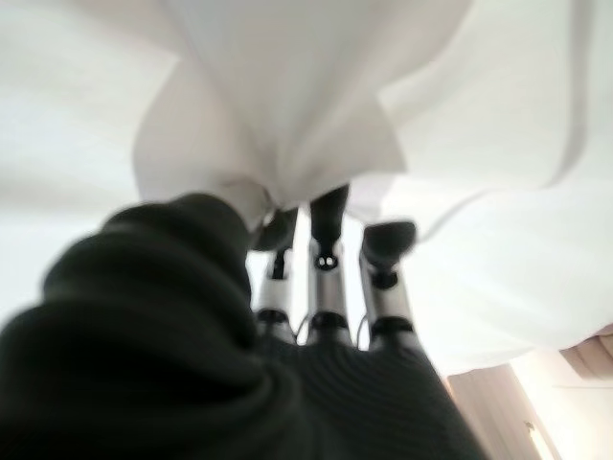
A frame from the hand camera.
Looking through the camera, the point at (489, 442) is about 87.5 in away.
